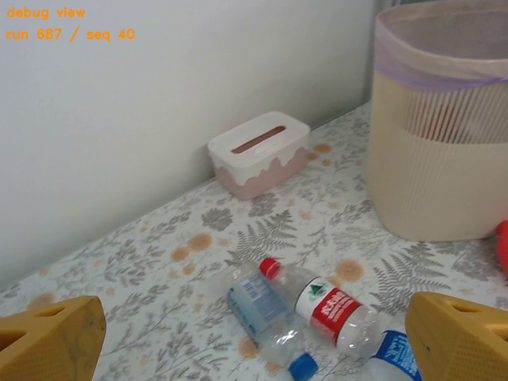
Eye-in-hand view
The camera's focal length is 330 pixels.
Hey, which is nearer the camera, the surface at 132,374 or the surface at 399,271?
the surface at 132,374
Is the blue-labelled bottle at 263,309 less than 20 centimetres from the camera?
no
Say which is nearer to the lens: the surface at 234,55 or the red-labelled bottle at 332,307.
the red-labelled bottle at 332,307
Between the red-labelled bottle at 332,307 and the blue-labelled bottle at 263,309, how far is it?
8.4 centimetres
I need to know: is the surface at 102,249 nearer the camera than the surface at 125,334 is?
no
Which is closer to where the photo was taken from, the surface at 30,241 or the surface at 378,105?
the surface at 378,105
